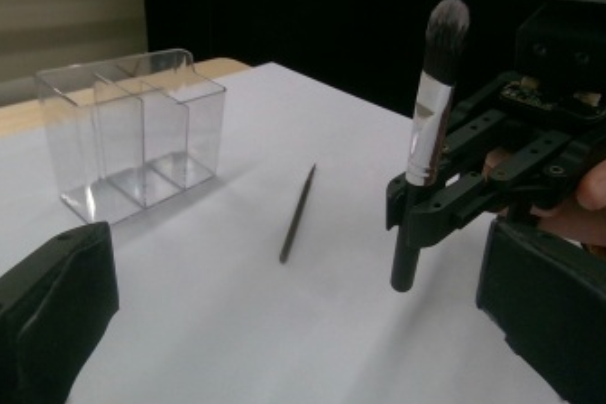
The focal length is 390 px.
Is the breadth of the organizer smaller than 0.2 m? yes
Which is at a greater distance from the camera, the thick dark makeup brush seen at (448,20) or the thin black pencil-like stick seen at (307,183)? thin black pencil-like stick
